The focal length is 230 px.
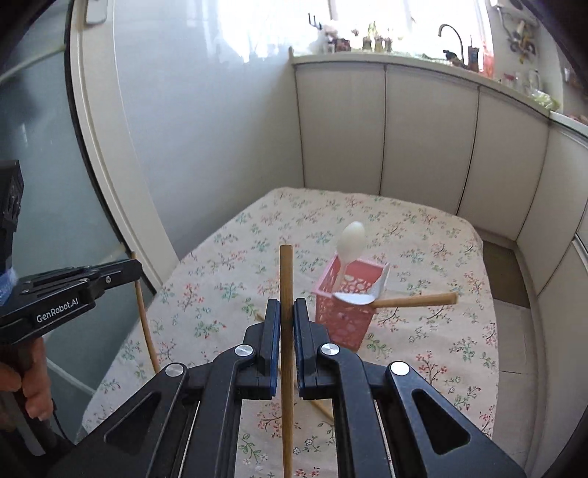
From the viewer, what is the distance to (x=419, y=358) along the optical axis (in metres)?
0.25

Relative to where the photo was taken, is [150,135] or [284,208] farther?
[284,208]

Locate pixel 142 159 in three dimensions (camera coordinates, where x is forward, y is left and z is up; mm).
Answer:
(401, 324, 199)

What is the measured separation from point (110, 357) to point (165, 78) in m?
0.62

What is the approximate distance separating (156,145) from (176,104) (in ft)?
0.39

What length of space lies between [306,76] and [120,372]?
3.847ft

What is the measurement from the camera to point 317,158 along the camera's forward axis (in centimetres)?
105.1

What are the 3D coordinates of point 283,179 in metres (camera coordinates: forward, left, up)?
(0.988, 0.016, 0.313)

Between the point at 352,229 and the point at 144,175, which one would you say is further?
the point at 144,175

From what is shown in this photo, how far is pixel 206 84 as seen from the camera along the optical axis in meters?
0.47

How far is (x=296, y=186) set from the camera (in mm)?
1110

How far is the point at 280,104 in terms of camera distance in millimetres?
801

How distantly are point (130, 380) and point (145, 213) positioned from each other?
0.29 meters

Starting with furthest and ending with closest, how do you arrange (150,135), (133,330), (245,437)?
(150,135)
(133,330)
(245,437)

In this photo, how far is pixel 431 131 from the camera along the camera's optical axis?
691 millimetres

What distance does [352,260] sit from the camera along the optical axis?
0.28 meters

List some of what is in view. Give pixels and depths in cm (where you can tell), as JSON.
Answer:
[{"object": "faucet", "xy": [461, 42]}, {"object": "pink perforated basket", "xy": [344, 310], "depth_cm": 24.3}, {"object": "white spoon", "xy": [351, 240], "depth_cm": 27.7}]

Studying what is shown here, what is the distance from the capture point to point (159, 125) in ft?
1.34
